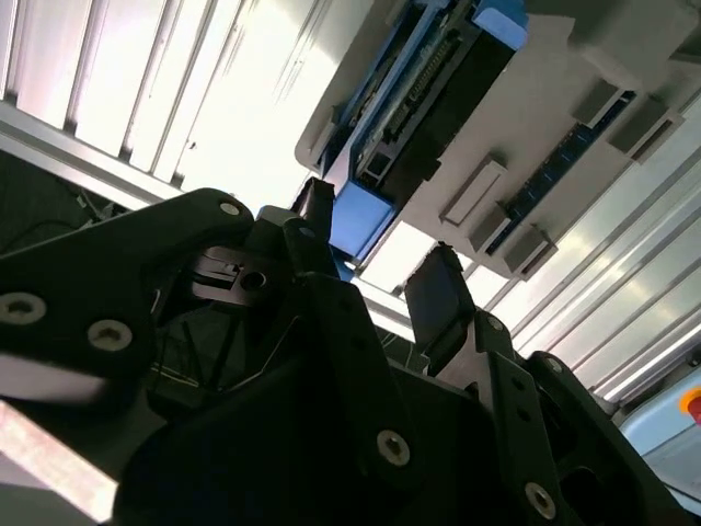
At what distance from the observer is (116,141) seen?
0.31 metres

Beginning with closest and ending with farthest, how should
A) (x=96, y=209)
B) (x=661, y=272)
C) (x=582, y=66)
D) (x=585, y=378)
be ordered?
(x=582, y=66) < (x=661, y=272) < (x=585, y=378) < (x=96, y=209)

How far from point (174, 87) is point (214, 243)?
0.24 m

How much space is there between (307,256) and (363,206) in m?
0.06

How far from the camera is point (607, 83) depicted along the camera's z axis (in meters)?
0.27

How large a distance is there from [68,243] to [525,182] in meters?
0.30

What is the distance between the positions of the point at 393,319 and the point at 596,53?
281 mm

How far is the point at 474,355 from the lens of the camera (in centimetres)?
10.5

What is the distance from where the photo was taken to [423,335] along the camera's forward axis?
0.13m

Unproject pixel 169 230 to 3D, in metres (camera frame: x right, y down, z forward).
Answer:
(-0.036, -0.006, 0.087)

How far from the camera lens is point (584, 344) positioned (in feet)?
1.33

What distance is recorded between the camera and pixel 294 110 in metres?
0.30

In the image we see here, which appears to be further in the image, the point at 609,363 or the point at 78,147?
the point at 609,363

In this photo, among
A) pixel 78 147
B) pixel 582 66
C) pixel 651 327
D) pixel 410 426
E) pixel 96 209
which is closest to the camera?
pixel 410 426

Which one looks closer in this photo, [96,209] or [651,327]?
[651,327]

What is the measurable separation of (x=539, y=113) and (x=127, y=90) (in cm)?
27.7

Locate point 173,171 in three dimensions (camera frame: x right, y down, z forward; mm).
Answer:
(-130, -67, 322)

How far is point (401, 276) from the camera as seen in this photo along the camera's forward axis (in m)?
0.37

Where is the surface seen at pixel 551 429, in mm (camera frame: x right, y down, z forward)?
(48, 40, 103)

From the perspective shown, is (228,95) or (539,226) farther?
(539,226)

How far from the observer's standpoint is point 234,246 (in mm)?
100

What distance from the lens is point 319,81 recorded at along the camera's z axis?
0.29 meters

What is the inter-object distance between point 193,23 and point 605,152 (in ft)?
0.95
